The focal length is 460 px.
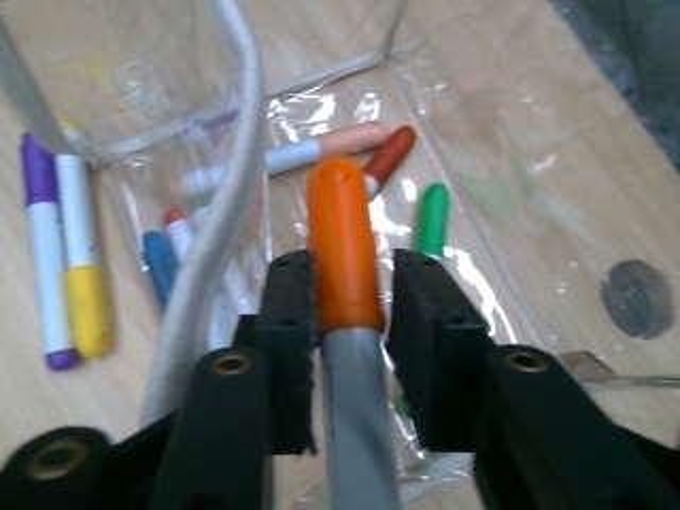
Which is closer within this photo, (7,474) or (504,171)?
(7,474)

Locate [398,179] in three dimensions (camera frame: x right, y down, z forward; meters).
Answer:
(0.036, -0.047, 0.293)

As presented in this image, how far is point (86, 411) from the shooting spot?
0.23 m

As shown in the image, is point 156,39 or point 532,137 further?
point 532,137

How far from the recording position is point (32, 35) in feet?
0.90

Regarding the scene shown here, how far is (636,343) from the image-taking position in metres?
0.29

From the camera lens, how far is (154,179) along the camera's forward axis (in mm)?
264

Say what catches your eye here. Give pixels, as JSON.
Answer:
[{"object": "orange-capped marker", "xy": [343, 249]}]

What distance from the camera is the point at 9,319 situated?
0.23 m

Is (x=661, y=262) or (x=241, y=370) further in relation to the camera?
(x=661, y=262)

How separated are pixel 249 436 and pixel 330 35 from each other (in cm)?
30.8

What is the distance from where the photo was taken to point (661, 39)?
49.52 inches

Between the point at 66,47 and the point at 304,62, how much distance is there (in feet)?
0.49

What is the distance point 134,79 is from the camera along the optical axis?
27.9 cm

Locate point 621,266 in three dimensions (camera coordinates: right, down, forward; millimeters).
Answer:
(180, 8, 305)

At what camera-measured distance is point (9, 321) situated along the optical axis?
0.763 ft

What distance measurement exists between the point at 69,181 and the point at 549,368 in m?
0.25

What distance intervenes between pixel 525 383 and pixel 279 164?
0.22 m
